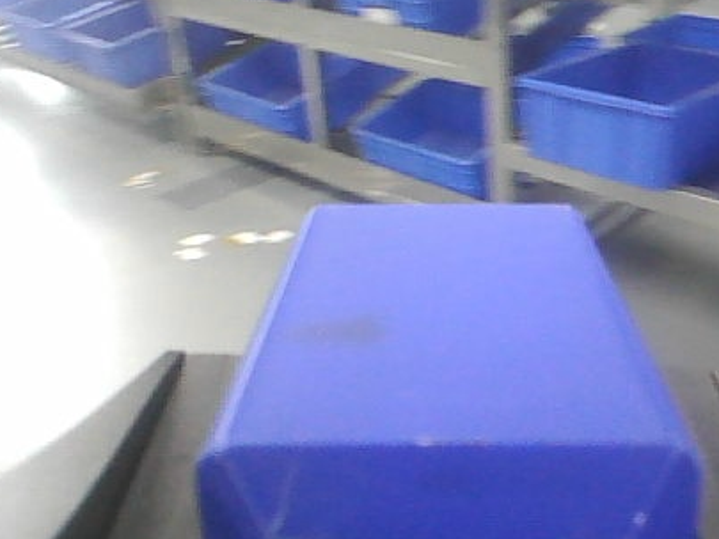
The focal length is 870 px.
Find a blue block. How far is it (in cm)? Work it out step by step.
Position in the image: (451, 458)
Edges: (205, 451), (695, 451)
Size in the image = 695 - 205 = 490 px
Real size ≈ 4.1 cm
Depth = focal length × real size / size in the image = 870 × 4.1 / 490 = 7.3 cm
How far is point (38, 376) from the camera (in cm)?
186.4
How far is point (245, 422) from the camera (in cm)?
7.6
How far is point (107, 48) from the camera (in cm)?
275.5
